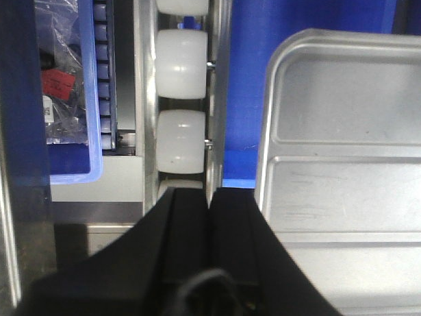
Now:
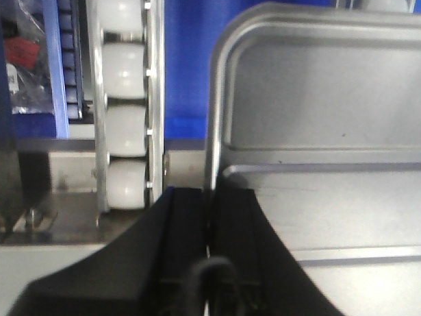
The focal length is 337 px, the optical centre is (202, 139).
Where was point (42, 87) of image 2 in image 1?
[76, 118]
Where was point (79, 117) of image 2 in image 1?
[112, 148]
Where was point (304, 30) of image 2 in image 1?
moved
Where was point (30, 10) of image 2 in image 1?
[67, 42]
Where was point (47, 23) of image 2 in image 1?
[84, 55]
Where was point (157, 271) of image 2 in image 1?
on the gripper
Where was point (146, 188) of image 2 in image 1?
hidden
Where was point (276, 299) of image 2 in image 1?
on the gripper
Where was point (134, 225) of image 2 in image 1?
on the gripper
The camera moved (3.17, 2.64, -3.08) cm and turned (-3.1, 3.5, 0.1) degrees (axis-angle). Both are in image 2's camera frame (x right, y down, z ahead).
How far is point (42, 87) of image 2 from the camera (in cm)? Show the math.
Match in image 1: (76, 118)
Lens distortion: small
Without the rotation = (76, 118) rotated by (3.1, -3.5, -0.1) degrees = (51, 99)
Disparity in y = 99 - 87 = 12 px
Pixels from centre = 99 - 139 = -40 px
Depth = (focal length × move down - pixels from centre × move ahead) / disparity = (337 × 2.64 - (-40) × (-3.08)) / 12 = (889.68 - 123.2) / 12 = 766.48 / 12 = 63.9 cm
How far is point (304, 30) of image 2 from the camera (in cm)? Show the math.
Match in image 1: it moved, so can't triangulate
Estimated depth ≈ 10.7 cm
